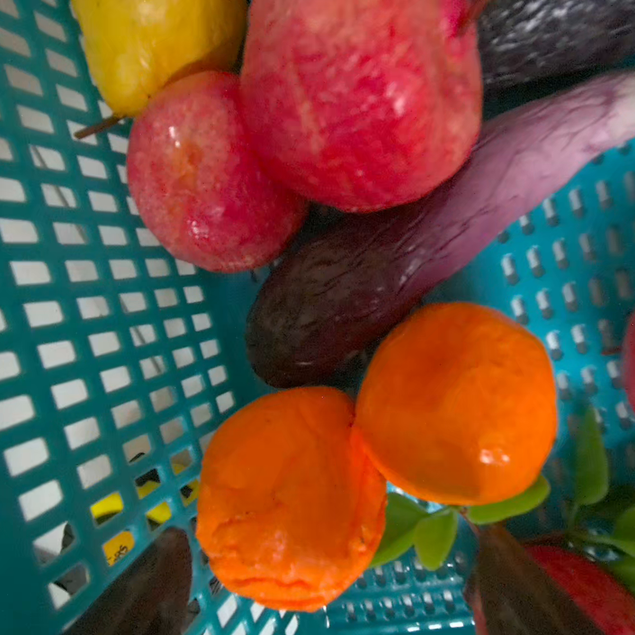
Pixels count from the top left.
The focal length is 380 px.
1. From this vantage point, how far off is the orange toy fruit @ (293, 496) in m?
Around 0.101 m
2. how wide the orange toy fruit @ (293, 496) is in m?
Around 0.055 m
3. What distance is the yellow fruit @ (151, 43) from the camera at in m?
Around 0.112 m
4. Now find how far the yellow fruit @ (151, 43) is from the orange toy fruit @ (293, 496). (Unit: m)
Around 0.130 m
